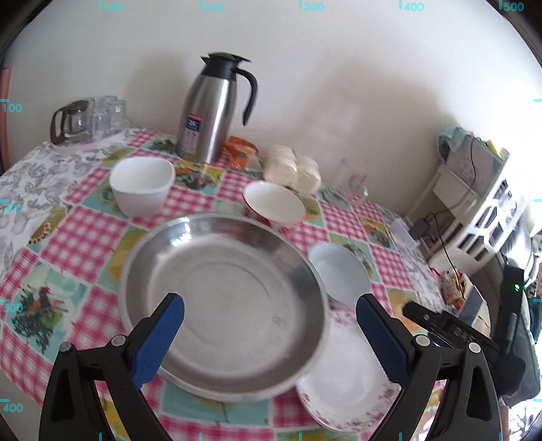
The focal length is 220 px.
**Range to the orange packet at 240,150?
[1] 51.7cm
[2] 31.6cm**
1

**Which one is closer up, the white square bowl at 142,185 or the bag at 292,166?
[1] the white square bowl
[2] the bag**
1

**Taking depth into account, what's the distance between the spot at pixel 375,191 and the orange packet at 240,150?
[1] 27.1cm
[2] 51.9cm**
2

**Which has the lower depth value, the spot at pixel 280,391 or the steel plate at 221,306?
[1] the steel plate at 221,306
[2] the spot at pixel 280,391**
2

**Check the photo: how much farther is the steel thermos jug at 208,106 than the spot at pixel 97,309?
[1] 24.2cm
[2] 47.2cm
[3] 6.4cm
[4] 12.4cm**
1

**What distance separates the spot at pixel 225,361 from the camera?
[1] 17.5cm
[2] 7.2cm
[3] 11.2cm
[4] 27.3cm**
1

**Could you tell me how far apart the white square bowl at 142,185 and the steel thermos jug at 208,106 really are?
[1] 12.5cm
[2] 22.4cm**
2

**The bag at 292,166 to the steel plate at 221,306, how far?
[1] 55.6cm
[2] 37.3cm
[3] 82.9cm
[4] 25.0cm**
2

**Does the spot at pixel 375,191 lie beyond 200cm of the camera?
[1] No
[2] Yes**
1

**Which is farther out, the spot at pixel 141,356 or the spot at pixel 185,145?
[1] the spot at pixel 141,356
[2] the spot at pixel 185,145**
2

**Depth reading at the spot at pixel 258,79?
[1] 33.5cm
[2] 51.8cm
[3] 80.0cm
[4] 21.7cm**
2

